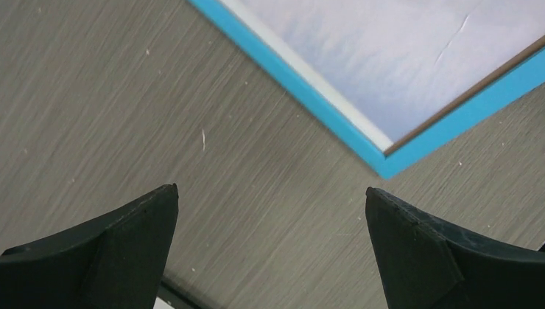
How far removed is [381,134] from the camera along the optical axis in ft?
1.055

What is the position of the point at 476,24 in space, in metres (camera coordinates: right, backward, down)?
(0.153, -0.233, -0.097)

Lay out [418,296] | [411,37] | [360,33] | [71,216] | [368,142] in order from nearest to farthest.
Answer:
[418,296] → [411,37] → [360,33] → [368,142] → [71,216]

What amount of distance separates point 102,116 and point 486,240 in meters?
0.410

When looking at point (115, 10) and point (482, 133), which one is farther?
point (115, 10)

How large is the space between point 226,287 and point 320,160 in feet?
0.634

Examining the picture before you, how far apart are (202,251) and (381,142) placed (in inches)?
9.62

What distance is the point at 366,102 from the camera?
0.311 metres

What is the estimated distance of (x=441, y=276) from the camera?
0.081m

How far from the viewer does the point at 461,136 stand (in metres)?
0.348

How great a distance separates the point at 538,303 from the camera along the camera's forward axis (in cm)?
5.5

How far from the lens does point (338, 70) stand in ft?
1.008

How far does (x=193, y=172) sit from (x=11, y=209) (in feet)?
0.816

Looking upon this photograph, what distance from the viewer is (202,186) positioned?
383 millimetres

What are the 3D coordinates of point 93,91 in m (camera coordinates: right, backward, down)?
(-0.217, -0.387, -0.077)

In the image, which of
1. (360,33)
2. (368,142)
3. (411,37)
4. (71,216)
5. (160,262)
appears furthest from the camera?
(71,216)

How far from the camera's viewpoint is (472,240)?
0.082 meters

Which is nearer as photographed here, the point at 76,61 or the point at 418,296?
the point at 418,296

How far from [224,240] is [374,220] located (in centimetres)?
27.9

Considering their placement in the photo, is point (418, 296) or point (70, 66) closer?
point (418, 296)

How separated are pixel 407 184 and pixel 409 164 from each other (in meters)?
0.046

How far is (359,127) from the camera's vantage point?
326 millimetres

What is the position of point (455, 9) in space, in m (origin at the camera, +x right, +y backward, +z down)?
(0.138, -0.236, -0.109)
